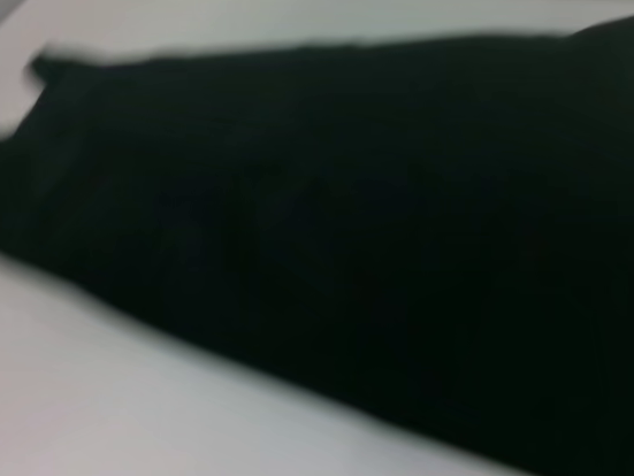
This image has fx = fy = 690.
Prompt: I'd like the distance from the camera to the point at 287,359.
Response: About 0.331 meters.

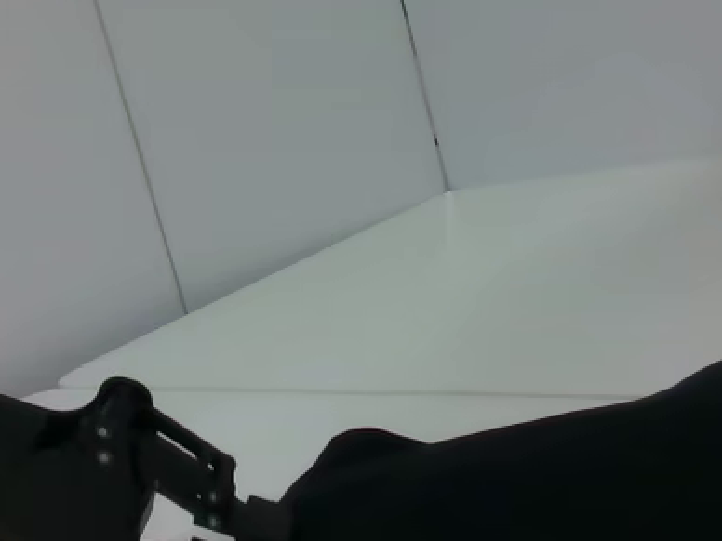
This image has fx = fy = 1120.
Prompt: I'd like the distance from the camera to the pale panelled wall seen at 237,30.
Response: About 1.111 meters.

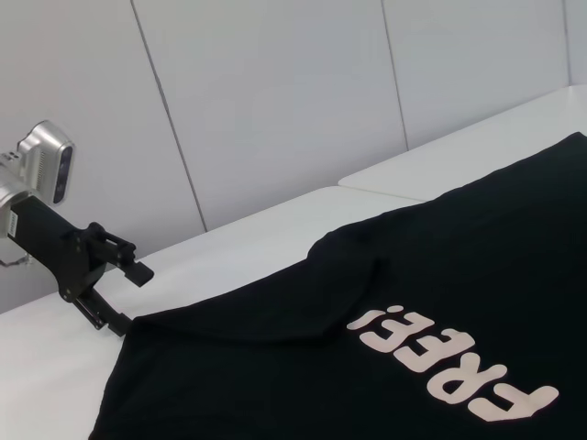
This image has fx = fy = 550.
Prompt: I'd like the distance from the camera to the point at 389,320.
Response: About 0.445 meters.

